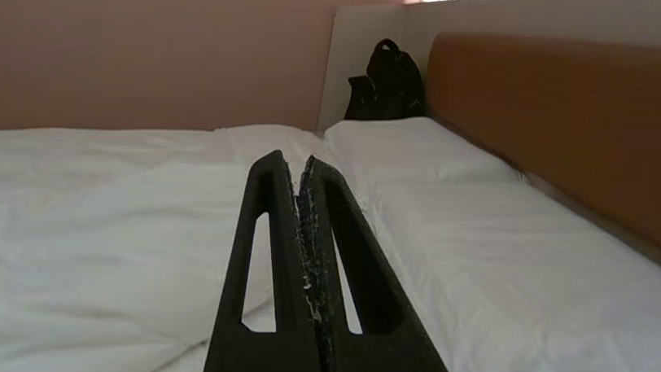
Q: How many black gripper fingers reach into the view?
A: There are two gripper fingers.
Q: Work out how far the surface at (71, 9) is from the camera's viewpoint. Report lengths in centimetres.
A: 243 cm
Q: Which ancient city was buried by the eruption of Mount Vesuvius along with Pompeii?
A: Herculaneum
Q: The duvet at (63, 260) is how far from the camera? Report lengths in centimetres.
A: 74 cm
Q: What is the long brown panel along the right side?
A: It is the headboard of a bed.
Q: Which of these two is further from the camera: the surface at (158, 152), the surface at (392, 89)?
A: the surface at (392, 89)
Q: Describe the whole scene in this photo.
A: The view looks across a bed with rumpled white bedding and white pillows towards a pinkish wall. A brown headboard runs along the right side, and a dark item rests in the far corner. The black jaws of a gripper reach up from the bottom of the frame.
